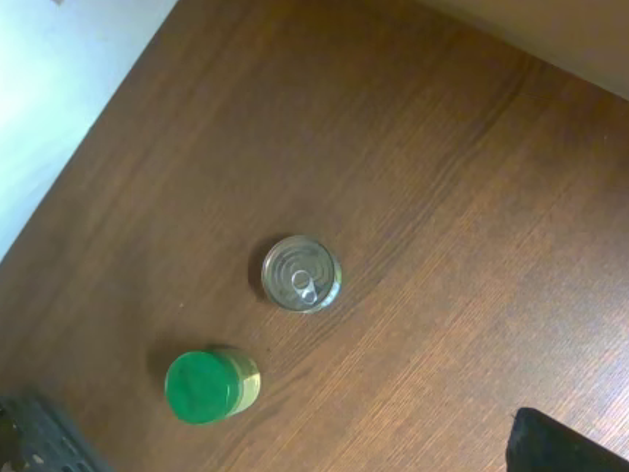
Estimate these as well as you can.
Along the gripper's forward direction, how far do the fingertips have left to the green-lidded jar near (215, 379), in cm? Leave out the unit.
26.8
how far is the green-lidded jar near (215, 379) off the gripper centerline, left or right, in cm? Leave out the unit. Count right as positive.
-4.8
